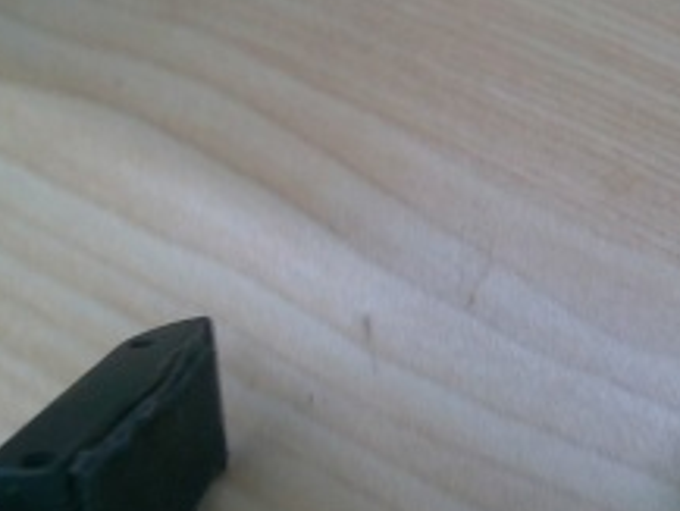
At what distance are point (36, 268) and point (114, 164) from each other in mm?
24

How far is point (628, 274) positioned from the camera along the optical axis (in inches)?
4.32

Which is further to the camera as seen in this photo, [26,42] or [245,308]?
[26,42]

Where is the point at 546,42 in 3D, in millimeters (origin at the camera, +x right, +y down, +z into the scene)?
(43, -45, 140)

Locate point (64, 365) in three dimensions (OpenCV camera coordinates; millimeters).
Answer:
(-43, 18, 115)

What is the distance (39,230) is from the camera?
0.13 m

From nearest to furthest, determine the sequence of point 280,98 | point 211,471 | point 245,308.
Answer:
1. point 211,471
2. point 245,308
3. point 280,98

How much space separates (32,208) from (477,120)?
8.4 centimetres

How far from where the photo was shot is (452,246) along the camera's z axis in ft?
0.39

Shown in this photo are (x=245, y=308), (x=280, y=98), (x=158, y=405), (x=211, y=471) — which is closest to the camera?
(x=158, y=405)

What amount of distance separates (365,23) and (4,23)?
0.08 meters

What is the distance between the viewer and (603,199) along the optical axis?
11.8 cm

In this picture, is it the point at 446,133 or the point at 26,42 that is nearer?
the point at 446,133

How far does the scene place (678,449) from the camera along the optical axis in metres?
0.09

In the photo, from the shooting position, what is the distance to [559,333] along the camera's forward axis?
0.348 feet

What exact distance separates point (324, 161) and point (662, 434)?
0.250ft

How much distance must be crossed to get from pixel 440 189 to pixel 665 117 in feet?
0.15

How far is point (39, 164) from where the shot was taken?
139 mm

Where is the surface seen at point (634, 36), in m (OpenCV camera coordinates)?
(0.062, -0.046, 0.139)

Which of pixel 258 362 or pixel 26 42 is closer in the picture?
pixel 258 362

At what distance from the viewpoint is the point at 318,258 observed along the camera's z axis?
12.0 cm

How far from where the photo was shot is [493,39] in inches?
5.61

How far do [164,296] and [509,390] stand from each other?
59mm
